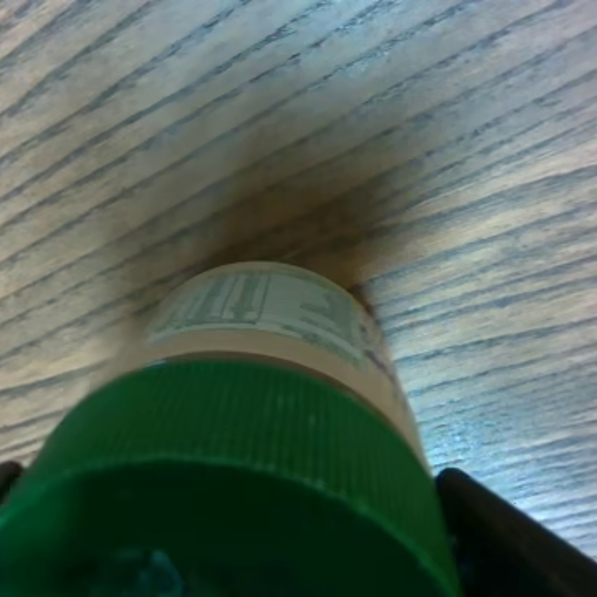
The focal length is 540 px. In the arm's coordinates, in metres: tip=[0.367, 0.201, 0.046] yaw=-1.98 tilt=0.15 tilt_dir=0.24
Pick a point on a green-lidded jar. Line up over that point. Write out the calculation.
Green-lidded jar: at (228, 480)
Spot straight below the gripper: (261, 367)
Error right in the image ≈ 0.001 m
Error up in the image ≈ 0.025 m (measured parallel to the ground, though from here the point appears below the landing spot)
Image right, in the arm's axes = (cos(yaw), sin(yaw)) = (cos(-1.98), sin(-1.98)) = (-0.398, -0.917)
Image up, in the arm's axes = (-sin(yaw), cos(yaw)) = (0.917, -0.398)
Move = error right × image right + error up × image up = 0.001 × (-0.398, -0.917) + 0.025 × (0.917, -0.398) = (0.023, -0.011) m
Goal = tip + move = (0.367, 0.201) + (0.023, -0.011) = (0.390, 0.190) m
Distance to move = √(0.023² + (-0.011)²) = 0.025 m
Lined up before the move (within 0.02 m)? 0.025 ≥ 0.02, so no
